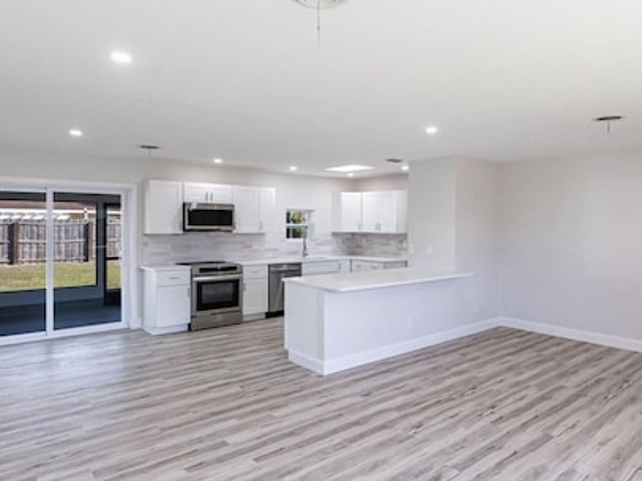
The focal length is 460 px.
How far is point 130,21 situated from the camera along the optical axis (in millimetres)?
2299

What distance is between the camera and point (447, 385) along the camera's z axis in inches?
169

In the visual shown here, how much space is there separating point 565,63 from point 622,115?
1.58m

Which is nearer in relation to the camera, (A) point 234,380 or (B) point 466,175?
(A) point 234,380

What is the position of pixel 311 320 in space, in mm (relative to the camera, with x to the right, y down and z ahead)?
(-70, 841, 4979)

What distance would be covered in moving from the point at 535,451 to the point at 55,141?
5733 millimetres

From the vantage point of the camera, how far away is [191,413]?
3924 millimetres

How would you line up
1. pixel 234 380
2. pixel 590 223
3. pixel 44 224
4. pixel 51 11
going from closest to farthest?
pixel 51 11 → pixel 234 380 → pixel 590 223 → pixel 44 224

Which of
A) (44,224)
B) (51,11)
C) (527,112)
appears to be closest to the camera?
(51,11)

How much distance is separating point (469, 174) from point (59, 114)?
4635mm

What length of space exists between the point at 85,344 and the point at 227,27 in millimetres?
5178

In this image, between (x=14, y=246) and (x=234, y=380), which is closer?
(x=234, y=380)

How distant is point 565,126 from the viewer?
4.15 meters

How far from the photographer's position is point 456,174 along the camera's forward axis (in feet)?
19.5

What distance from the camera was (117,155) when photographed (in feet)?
21.9

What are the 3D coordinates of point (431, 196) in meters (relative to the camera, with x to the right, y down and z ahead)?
(1.55, -0.61, 6.25)

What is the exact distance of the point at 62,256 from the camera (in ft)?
22.1

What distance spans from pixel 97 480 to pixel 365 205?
20.5ft

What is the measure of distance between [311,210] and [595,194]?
194 inches

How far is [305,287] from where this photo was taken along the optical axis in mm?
5103

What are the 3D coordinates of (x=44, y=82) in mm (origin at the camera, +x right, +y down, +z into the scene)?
(-1818, -1063, 3339)

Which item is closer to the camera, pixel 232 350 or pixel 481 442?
pixel 481 442

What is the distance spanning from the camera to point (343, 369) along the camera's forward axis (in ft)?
16.0
